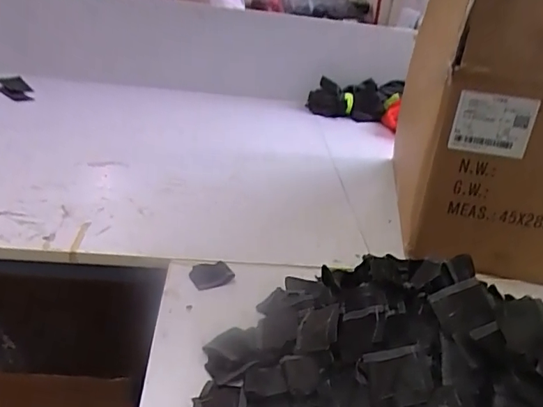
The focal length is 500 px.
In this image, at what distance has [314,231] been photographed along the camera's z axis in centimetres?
114.1

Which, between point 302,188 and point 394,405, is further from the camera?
point 302,188

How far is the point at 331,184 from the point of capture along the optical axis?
1092 millimetres

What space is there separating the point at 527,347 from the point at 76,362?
0.985 metres

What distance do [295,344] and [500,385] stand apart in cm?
20.0

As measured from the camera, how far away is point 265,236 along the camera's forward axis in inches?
44.73

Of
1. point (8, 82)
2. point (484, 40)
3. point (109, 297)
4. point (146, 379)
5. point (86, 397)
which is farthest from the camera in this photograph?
point (8, 82)

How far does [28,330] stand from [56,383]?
32.1cm

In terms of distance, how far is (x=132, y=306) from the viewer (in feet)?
3.382

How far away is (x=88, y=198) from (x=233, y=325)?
429 millimetres

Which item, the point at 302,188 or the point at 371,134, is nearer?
the point at 302,188

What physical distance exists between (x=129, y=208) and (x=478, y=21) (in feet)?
1.944

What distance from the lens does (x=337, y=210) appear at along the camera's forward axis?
1119 mm

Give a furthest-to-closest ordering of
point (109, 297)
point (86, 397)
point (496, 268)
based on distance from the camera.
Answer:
1. point (109, 297)
2. point (86, 397)
3. point (496, 268)

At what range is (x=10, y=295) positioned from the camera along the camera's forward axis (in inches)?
44.99

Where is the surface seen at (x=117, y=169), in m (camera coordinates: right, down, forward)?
(-0.320, -0.070, 1.052)

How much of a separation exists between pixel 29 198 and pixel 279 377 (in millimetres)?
575

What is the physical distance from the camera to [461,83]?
0.662 meters

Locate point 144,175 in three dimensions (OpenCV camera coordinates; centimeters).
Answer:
(-27.3, -6.1, 108.8)

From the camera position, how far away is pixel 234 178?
105.0 cm

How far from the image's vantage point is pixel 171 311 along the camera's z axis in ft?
2.032

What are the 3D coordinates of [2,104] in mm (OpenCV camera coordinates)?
(-720, -266, 1361)

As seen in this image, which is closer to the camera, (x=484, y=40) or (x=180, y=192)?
(x=484, y=40)
